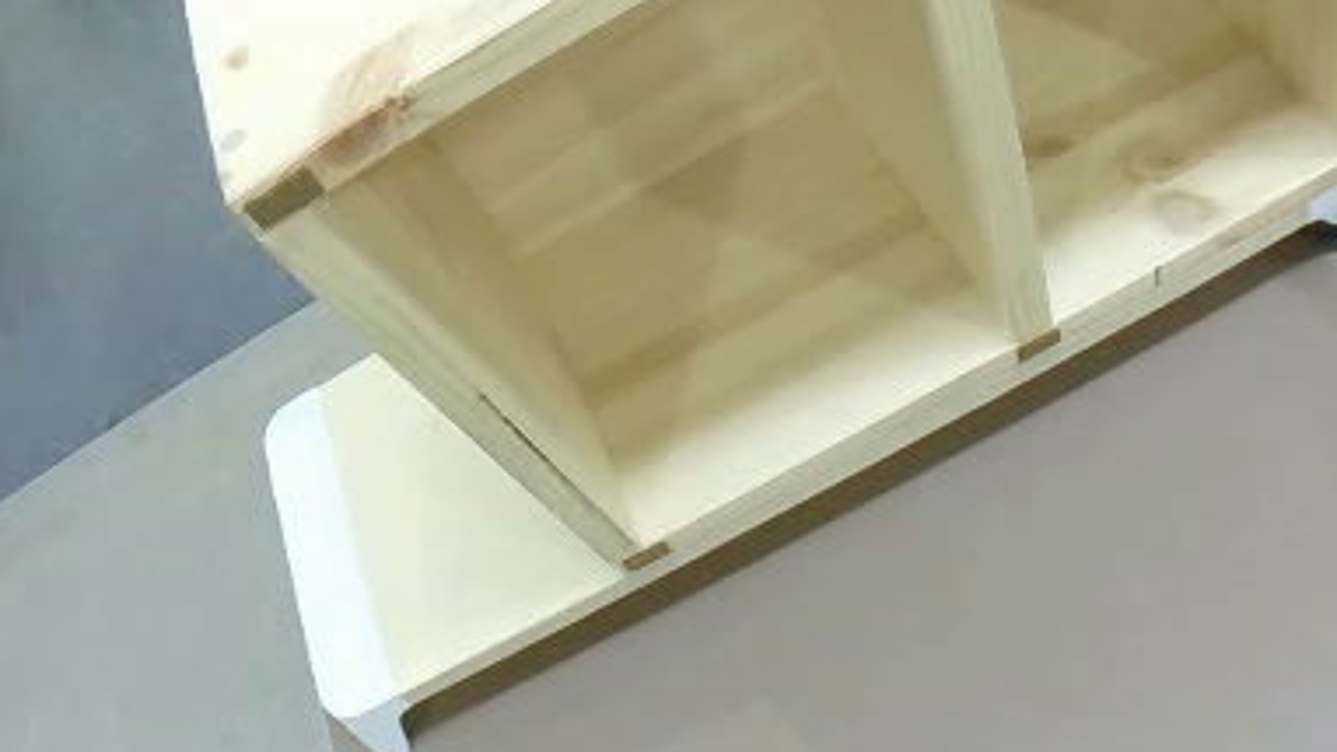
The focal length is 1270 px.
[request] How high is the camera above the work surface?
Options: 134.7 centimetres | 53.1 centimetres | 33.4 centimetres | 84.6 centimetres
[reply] 53.1 centimetres
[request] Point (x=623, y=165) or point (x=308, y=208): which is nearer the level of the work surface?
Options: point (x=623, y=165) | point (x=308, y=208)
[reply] point (x=623, y=165)
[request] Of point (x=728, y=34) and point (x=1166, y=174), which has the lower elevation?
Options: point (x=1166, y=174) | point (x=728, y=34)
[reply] point (x=1166, y=174)
